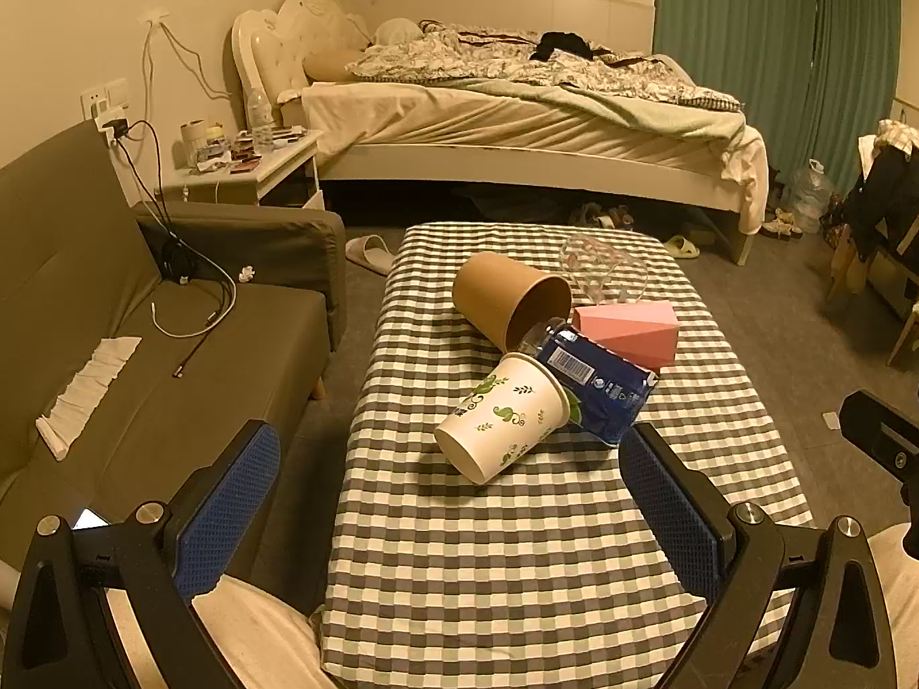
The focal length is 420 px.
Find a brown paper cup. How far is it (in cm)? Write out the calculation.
Location: (499, 294)
Edges: (480, 329), (535, 268)
Apparent span = sqrt((535 - 480)**2 + (329 - 268)**2) = 82 px
Physical span ~ 7.4 cm
Depth = focal length * physical span / apparent span = 420 * 7.4 / 82 = 37.9 cm
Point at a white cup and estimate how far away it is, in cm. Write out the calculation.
Location: (517, 404)
Edges: (456, 467), (551, 373)
Apparent span = sqrt((551 - 456)**2 + (467 - 373)**2) = 134 px
Physical span ~ 9.3 cm
Depth = focal length * physical span / apparent span = 420 * 9.3 / 134 = 29.1 cm
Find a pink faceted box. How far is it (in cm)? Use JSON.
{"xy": [638, 330], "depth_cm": 34.6}
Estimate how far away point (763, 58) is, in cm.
206.1
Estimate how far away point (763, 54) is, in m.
2.038
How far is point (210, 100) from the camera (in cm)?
115.4
